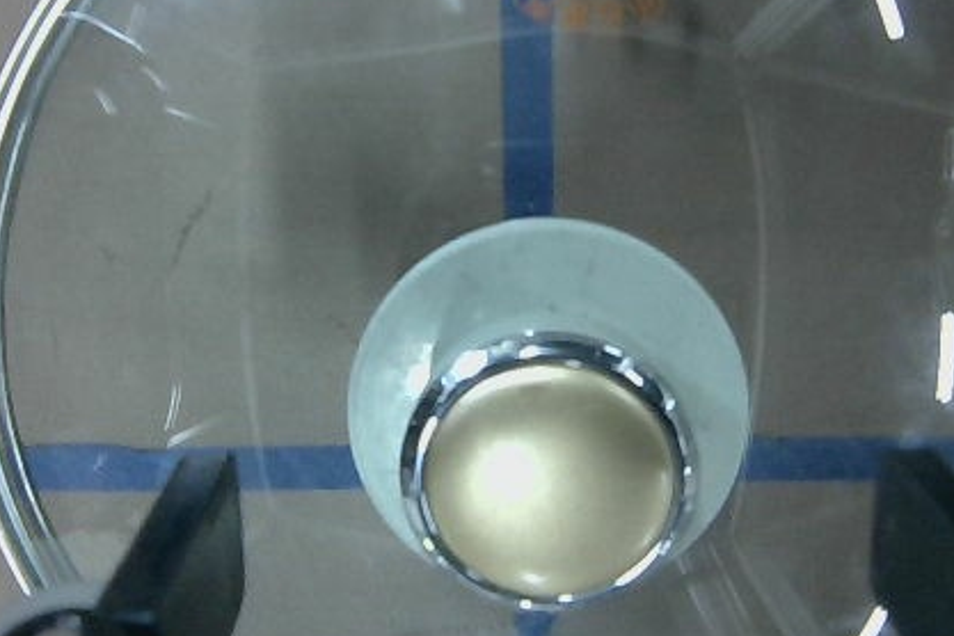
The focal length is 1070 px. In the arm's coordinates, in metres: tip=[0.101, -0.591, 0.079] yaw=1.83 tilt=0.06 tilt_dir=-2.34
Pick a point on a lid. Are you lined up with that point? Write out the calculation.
Lid: at (625, 3)
Spot straight below the gripper: (555, 482)
Offset right in the image: about 0.015 m
Offset up in the image: about 0.072 m
Image right, in the arm's axes = (cos(yaw), sin(yaw)) = (cos(1.83), sin(1.83)) = (-0.256, 0.967)
Image up, in the arm's axes = (-sin(yaw), cos(yaw)) = (-0.967, -0.256)
Move = offset right * image right + offset up * image up = 0.015 * (-0.256, 0.967) + 0.072 * (-0.967, -0.256) = (-0.073, -0.004) m
New position = tip + move = (0.101, -0.591) + (-0.073, -0.004) = (0.028, -0.595) m
Distance to move = sqrt((-0.073)^2 + (-0.004)^2) = 0.073 m
Lined up (within 0.02 m)? 0.073 >= 0.02, so no
